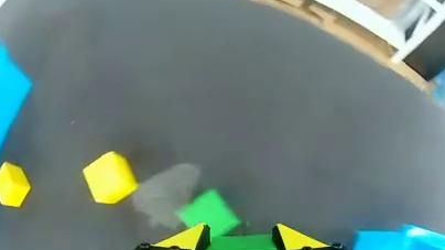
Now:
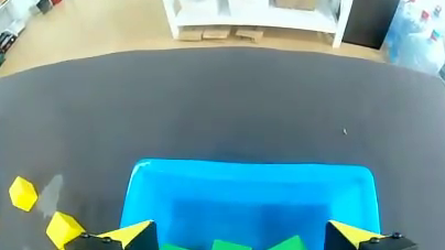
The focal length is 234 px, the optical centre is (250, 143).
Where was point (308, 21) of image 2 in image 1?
[381, 27]
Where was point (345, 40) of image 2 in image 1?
[405, 60]
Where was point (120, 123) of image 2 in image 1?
[301, 116]
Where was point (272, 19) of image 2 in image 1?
[349, 10]
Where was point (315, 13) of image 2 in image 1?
[389, 23]
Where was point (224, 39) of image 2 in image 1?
[294, 7]
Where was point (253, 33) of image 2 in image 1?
[325, 14]
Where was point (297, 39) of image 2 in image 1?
[363, 38]
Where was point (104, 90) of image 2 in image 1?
[266, 52]
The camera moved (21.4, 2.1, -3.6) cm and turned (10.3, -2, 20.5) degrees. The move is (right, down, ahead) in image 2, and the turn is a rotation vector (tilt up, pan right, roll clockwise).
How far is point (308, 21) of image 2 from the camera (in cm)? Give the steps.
In image 1: (381, 27)
Lens distortion: too large to triangulate
Depth ≈ 125.2 cm
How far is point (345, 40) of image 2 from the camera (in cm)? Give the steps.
In image 1: (405, 60)
Lens distortion: too large to triangulate
Depth ≈ 134.5 cm
